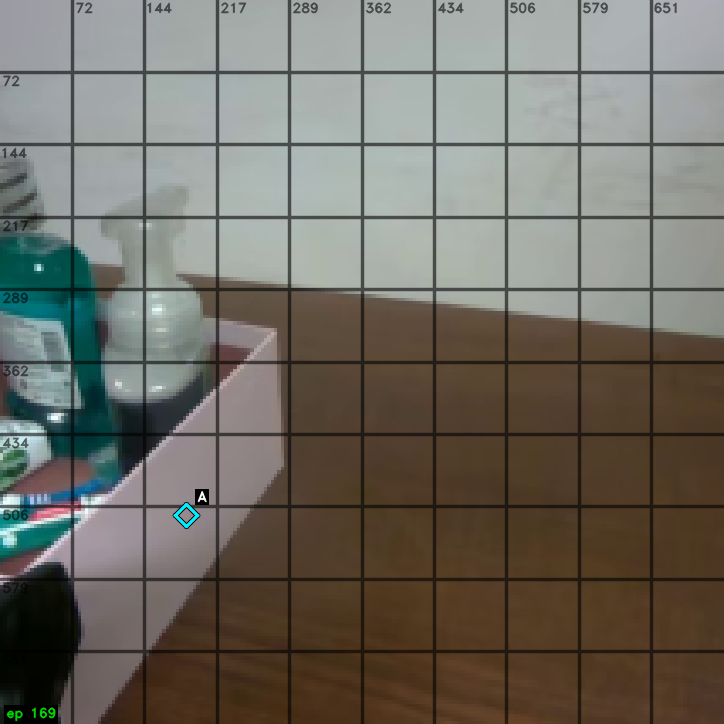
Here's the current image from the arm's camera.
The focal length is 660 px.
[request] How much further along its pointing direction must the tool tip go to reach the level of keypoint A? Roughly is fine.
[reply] Around 161 millimeters.
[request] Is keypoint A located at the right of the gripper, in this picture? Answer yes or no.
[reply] No.
